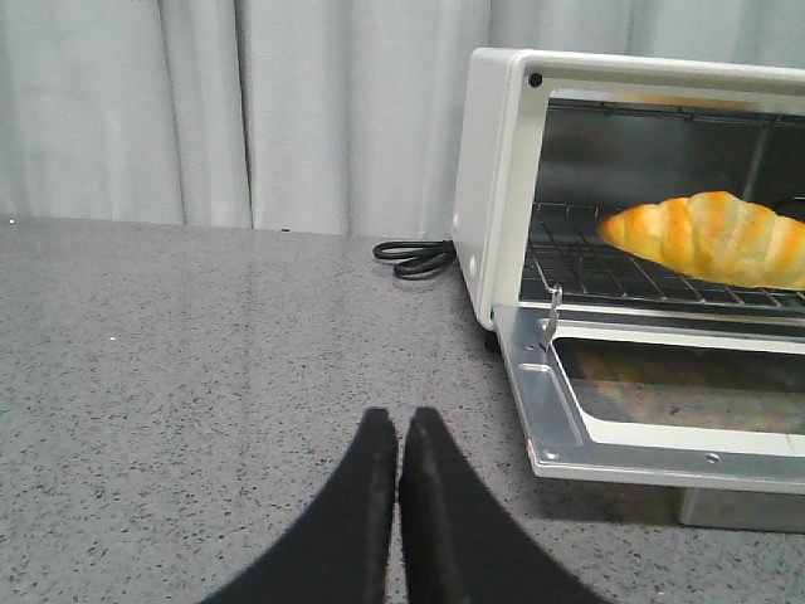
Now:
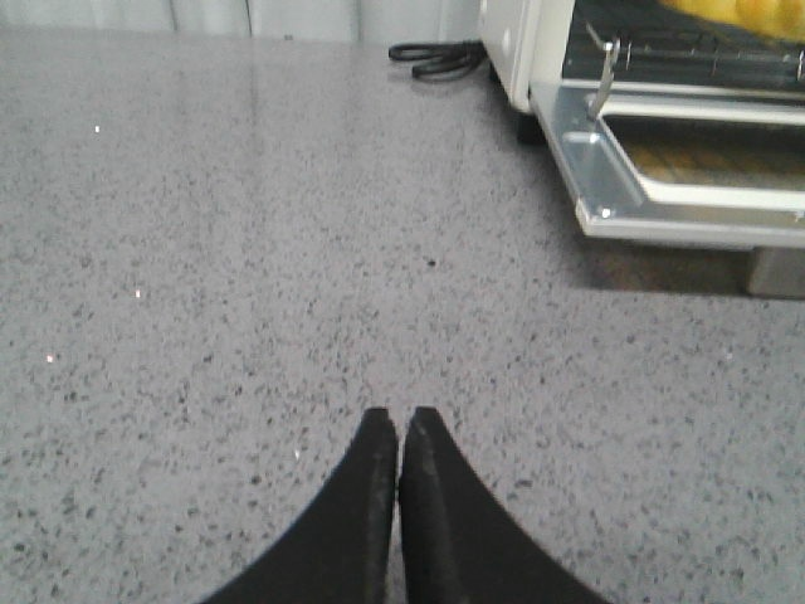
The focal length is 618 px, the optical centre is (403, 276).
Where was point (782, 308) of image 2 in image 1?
[710, 539]
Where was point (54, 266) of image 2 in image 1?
[68, 493]
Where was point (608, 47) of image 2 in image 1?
[553, 291]
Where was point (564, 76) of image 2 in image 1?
[521, 298]
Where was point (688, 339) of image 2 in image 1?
[626, 574]
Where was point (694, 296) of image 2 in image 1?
[634, 526]
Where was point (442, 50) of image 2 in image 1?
[420, 249]
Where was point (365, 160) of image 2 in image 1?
[348, 369]
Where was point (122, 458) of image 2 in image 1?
out of view
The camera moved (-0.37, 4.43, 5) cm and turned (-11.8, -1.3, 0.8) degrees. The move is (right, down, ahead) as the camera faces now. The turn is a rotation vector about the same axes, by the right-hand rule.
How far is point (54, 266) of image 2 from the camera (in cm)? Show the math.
Match in image 1: (68, 493)
Lens distortion: small
Without the rotation = (68, 493) rotated by (11.8, 1.3, -0.8) degrees = (104, 360)
Parallax in y = 360 - 266 = 94 px
Pixels from centre = 360 - 276 = 84 px
Depth = (focal length * move down - pixels from centre * move ahead) / parallax = (618 * 4.43 - 84 * 5) / 94 = (2737.74 - 420) / 94 = 2317.74 / 94 = 24.7 cm
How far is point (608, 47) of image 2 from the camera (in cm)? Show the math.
Match in image 1: (553, 291)
Lens distortion: small
Without the rotation = (553, 291) rotated by (11.8, 1.3, -0.8) degrees = (570, 160)
Parallax in y = 160 - 47 = 113 px
Pixels from centre = 160 - 276 = -116 px
Depth = (focal length * move down - pixels from centre * move ahead) / parallax = (618 * 4.43 - (-116) * 5) / 113 = (2737.74 - (-580)) / 113 = 3317.74 / 113 = 29.4 cm
